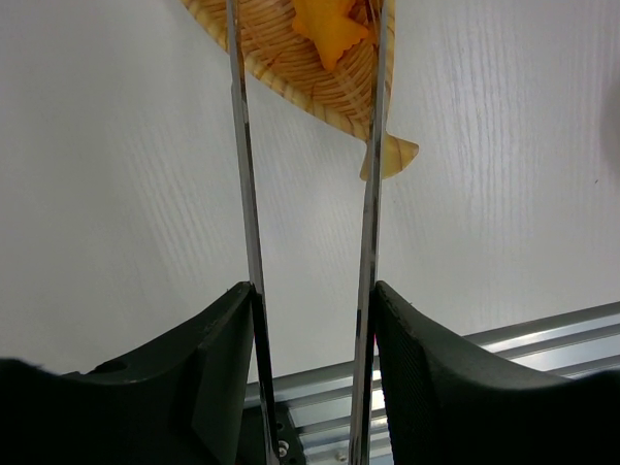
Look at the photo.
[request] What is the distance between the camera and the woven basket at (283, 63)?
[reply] 21.0 cm
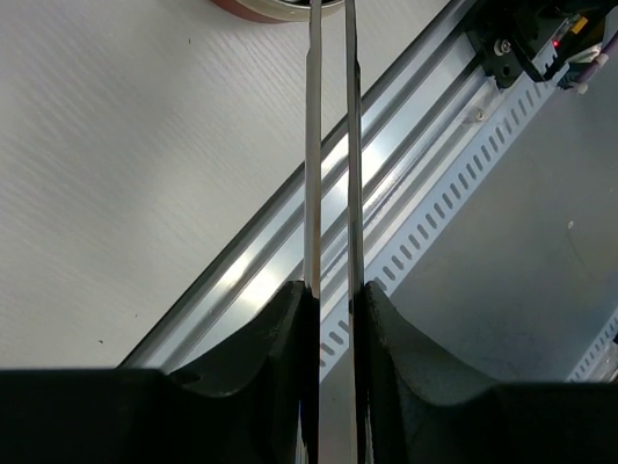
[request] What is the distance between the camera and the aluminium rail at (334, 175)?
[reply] 31.4 cm
